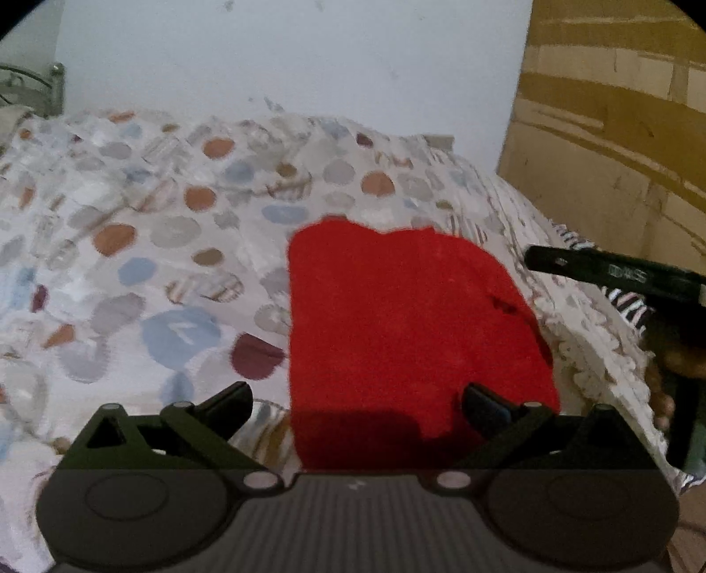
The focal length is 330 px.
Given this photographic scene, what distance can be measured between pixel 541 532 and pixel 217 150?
2.015 feet

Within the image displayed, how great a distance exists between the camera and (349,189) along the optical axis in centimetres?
54.7

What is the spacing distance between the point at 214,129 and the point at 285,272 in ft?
1.29

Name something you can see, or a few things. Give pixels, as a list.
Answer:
- tan wooden panel (620,131)
- red fleecy small garment (398,326)

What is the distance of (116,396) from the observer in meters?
0.20

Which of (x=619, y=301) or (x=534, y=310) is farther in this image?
(x=619, y=301)

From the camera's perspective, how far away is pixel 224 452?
0.07 m

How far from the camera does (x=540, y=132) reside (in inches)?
45.39

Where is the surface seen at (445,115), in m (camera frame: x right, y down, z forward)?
(0.429, -0.812, 1.358)

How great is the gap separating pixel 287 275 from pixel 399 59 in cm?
133.2

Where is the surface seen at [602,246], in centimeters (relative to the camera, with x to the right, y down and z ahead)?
(83.1, -14.8, 86.2)

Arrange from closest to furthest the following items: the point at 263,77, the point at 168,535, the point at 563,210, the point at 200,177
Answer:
1. the point at 168,535
2. the point at 200,177
3. the point at 563,210
4. the point at 263,77

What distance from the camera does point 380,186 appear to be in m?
0.56

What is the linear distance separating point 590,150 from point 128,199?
133.4 cm

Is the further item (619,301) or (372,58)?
(372,58)

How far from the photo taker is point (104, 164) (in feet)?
1.38

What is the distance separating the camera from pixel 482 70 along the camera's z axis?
1.23 meters

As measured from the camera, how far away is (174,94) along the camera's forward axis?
1.14 meters
